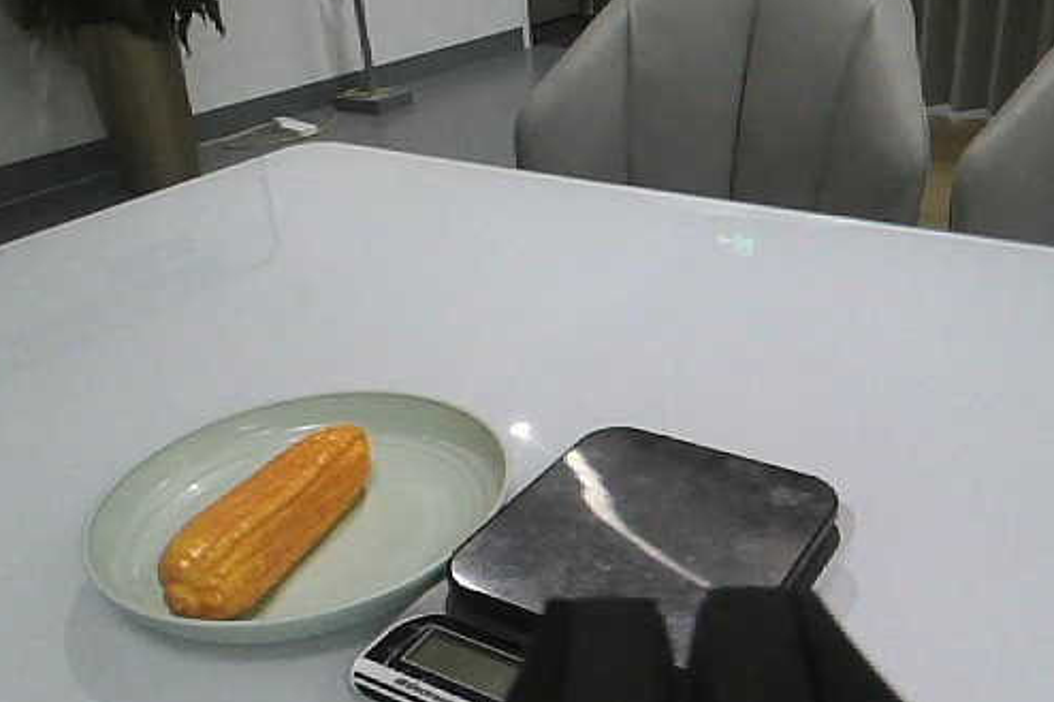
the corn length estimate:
12.6 centimetres
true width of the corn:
4.5 centimetres
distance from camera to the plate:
55.2 centimetres
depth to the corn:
45.5 centimetres
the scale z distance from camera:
47.0 centimetres
